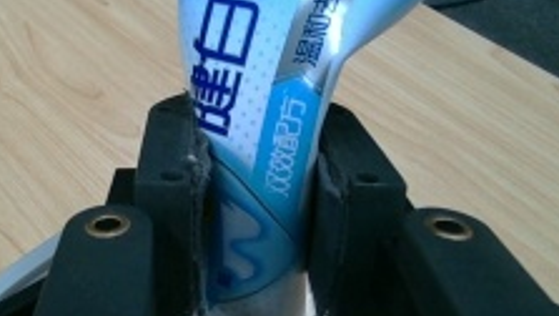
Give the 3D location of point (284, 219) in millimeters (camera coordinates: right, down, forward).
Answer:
(1, 10, 88)

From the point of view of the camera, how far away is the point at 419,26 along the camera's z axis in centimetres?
40.9

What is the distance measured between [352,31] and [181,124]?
3.1 centimetres

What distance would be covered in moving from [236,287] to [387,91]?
294 millimetres

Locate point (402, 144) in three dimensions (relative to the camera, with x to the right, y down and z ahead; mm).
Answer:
(73, -9, 343)

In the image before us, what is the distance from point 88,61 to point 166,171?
1.013 ft

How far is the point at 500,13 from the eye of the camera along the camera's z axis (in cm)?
146.1

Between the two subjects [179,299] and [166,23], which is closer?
[179,299]

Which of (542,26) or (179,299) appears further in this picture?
(542,26)

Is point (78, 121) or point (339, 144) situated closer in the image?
point (339, 144)

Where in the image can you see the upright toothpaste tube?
(299,11)

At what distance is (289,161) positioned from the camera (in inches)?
3.39

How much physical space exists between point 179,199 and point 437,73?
0.335 meters

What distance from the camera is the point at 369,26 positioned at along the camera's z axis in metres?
0.083

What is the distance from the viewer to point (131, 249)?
6.6cm

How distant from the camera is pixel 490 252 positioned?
7.1cm

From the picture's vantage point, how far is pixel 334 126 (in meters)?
0.095

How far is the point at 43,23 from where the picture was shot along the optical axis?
373mm
